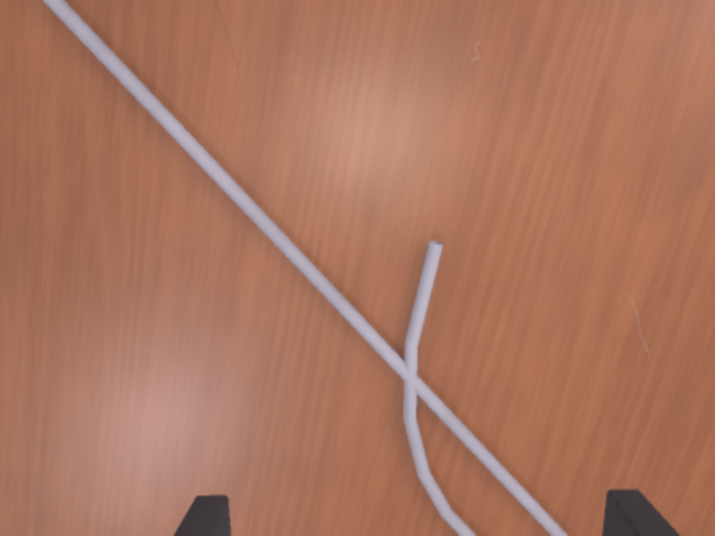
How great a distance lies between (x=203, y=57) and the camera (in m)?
0.198

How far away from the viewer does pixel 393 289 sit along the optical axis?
219 millimetres

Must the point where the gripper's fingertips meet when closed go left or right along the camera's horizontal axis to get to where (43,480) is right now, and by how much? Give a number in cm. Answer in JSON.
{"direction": "left", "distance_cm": 13.1}

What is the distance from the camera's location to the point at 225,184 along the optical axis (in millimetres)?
205

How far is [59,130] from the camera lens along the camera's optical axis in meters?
0.204

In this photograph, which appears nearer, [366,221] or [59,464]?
[366,221]

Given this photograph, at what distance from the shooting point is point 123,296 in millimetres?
220

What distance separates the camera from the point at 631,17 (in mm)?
194

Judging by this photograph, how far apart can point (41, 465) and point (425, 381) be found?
0.146m

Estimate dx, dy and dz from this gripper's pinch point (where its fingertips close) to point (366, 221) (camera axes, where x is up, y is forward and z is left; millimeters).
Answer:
(72, 74, 10)

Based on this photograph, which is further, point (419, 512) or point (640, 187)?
point (419, 512)

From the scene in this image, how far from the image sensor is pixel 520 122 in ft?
0.667

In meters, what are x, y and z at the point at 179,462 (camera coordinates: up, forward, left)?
(-0.073, 0.238, 0.066)

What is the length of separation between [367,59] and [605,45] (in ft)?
0.239

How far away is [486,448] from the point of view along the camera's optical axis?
23.6cm

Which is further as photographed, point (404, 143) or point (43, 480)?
point (43, 480)

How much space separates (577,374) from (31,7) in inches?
8.46

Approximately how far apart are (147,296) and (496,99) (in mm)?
133

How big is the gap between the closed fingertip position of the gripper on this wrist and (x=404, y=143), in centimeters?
11.8

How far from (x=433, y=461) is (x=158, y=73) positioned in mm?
165

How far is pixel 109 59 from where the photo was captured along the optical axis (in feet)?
0.636

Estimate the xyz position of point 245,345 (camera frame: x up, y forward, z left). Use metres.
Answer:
(-0.027, 0.225, 0.040)

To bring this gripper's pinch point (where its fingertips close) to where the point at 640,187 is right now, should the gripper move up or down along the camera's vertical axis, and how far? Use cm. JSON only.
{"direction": "up", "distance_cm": 8.3}

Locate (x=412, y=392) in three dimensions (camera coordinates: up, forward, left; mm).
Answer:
(-44, 225, -19)

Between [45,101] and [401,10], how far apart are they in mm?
115
